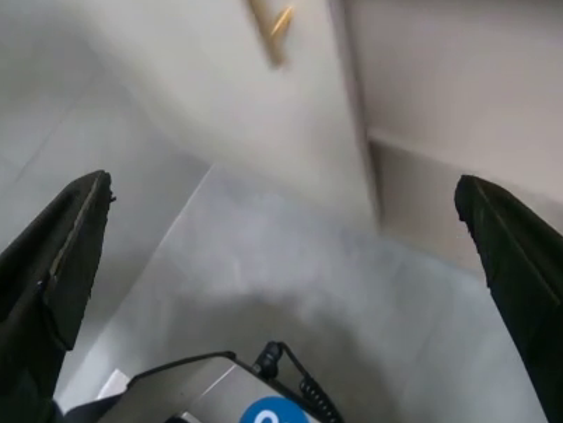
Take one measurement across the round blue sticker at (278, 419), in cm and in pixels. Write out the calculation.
True size: about 8.4 cm
Edge pixels: (240, 419), (307, 419)
Size in pixels = 307 - 240 = 67 px
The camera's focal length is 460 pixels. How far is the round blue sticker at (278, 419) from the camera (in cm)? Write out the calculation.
Depth = focal length * true size / size in pixels = 460 * 8.4 / 67 = 57.7 cm
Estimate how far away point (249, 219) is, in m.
0.914
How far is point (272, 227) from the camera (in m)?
0.899
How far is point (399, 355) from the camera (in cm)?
74.8
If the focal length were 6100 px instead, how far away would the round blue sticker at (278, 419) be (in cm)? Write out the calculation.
Depth = focal length * true size / size in pixels = 6100 * 8.4 / 67 = 764.8 cm
